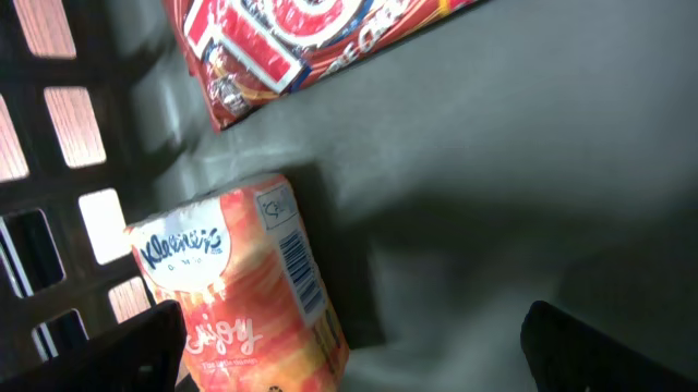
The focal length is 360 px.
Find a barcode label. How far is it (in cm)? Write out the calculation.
Location: (299, 262)
Edge pixels: (289, 235), (316, 312)
Apparent size = √((316 − 289)² + (312 − 235)²) = 82 px
Physical size ≈ 2.7 cm
Depth = focal length × physical size ÷ apparent size = 360 × 2.7 ÷ 82 = 11.9 cm
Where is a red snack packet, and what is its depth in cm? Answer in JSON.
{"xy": [263, 45], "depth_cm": 10.0}
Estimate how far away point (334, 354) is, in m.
0.119
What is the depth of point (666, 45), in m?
0.081
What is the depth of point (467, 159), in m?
0.103
